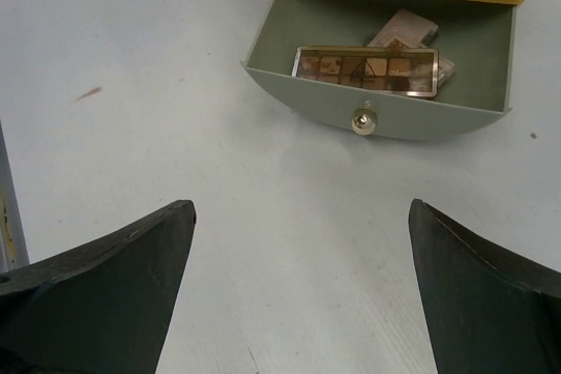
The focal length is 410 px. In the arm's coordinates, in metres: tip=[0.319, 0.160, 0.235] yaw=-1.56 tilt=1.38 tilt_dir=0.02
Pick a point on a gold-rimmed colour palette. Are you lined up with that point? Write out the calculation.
Gold-rimmed colour palette: at (367, 69)
Spot straight below the gripper: (327, 307)
Gap right in the picture ≈ 0.041 m
Gap up in the picture ≈ 0.194 m
Picture right, in the arm's axes = (cos(yaw), sin(yaw)) = (cos(-1.56), sin(-1.56)) = (0.011, -1.000)
Picture up, in the arm's axes = (-sin(yaw), cos(yaw)) = (1.000, 0.011)
Move = gap right · picture right + gap up · picture up = 0.041 · (0.011, -1.000) + 0.194 · (1.000, 0.011) = (0.194, -0.039) m
Goal = tip + move = (0.319, 0.160) + (0.194, -0.039) = (0.513, 0.121) m
Distance to move = √(0.194² + (-0.039)²) = 0.198 m
Lined up (within 0.02 m)? 0.198 ≥ 0.02, so no
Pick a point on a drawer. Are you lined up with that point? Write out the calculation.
Drawer: at (380, 114)
Spot straight below the gripper: (327, 307)
Gap right in the picture ≈ 0.050 m
Gap up in the picture ≈ 0.149 m
Picture right, in the arm's axes = (cos(yaw), sin(yaw)) = (cos(-1.56), sin(-1.56)) = (0.011, -1.000)
Picture up, in the arm's axes = (-sin(yaw), cos(yaw)) = (1.000, 0.011)
Move = gap right · picture right + gap up · picture up = 0.050 · (0.011, -1.000) + 0.149 · (1.000, 0.011) = (0.150, -0.048) m
Goal = tip + move = (0.319, 0.160) + (0.150, -0.048) = (0.469, 0.112) m
Distance to move = √(0.150² + (-0.048)²) = 0.157 m
Lined up (within 0.02 m)? 0.157 ≥ 0.02, so no
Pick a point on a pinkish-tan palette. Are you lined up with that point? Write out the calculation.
Pinkish-tan palette: at (406, 28)
Spot straight below the gripper: (327, 307)
Gap right in the picture ≈ 0.083 m
Gap up in the picture ≈ 0.252 m
Picture right, in the arm's axes = (cos(yaw), sin(yaw)) = (cos(-1.56), sin(-1.56)) = (0.011, -1.000)
Picture up, in the arm's axes = (-sin(yaw), cos(yaw)) = (1.000, 0.011)
Move = gap right · picture right + gap up · picture up = 0.083 · (0.011, -1.000) + 0.252 · (1.000, 0.011) = (0.253, -0.080) m
Goal = tip + move = (0.319, 0.160) + (0.253, -0.080) = (0.572, 0.080) m
Distance to move = √(0.253² + (-0.080)²) = 0.265 m
Lined up (within 0.02 m)? 0.265 ≥ 0.02, so no
